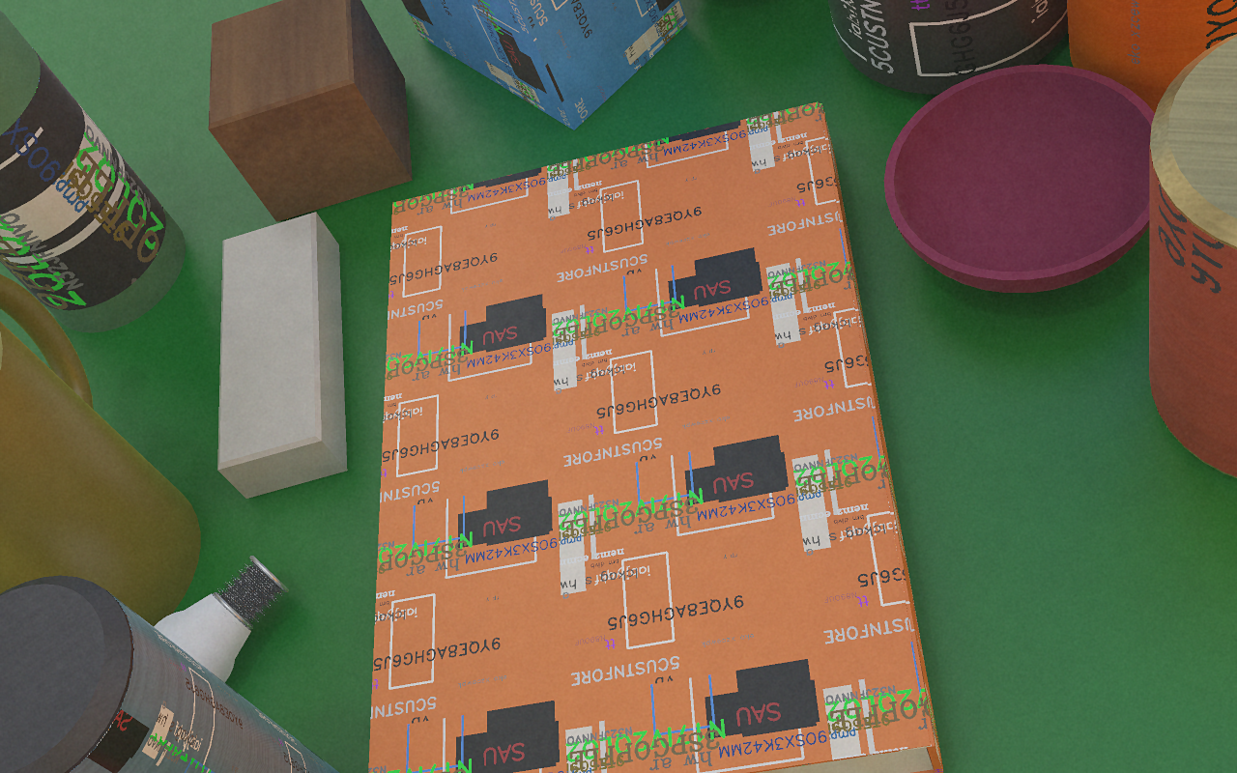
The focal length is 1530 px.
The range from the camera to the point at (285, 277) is 536 mm.
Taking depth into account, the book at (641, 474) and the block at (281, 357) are 142 mm apart.
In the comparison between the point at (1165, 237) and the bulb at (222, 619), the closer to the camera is the point at (1165, 237).
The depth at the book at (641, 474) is 450 mm.
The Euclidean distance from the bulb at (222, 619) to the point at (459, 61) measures 250 mm.
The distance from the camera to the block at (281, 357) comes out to 517 mm.
